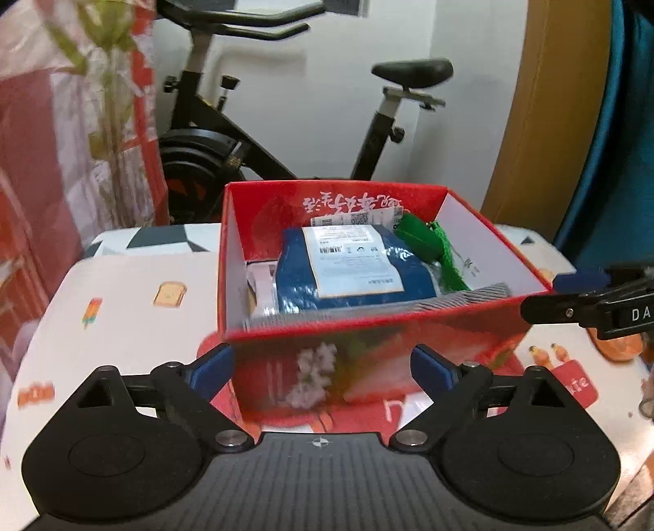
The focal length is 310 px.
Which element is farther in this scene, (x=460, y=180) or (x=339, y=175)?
(x=339, y=175)

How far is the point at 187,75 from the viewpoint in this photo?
0.65 m

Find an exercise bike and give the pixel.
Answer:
(254,138)

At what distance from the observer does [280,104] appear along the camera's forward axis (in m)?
0.98

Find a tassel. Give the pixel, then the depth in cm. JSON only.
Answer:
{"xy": [421, 241], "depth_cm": 38.4}

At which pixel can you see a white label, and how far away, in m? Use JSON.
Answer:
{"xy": [351, 269], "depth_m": 0.320}

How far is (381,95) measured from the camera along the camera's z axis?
1.00 metres

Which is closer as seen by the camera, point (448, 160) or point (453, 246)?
point (453, 246)

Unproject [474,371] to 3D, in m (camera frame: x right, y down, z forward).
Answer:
(0.051, 0.032, 0.090)

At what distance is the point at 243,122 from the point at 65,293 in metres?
0.90

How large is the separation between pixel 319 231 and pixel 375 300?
0.375ft

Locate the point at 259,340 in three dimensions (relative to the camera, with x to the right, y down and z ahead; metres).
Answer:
(-0.037, 0.038, 0.176)

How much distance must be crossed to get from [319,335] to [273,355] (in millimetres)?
32

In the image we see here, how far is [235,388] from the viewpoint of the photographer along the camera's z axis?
205 mm

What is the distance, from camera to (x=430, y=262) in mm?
394

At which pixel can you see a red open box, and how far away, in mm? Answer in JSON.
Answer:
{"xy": [368, 351], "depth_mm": 207}

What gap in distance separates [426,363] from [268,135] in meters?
1.12

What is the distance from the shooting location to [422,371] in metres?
0.12

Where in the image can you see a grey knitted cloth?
[457, 302]

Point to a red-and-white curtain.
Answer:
(49,163)

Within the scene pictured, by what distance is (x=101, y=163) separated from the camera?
1.394 ft

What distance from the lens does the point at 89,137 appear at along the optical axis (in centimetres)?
36.8

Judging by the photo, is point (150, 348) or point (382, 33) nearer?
point (150, 348)
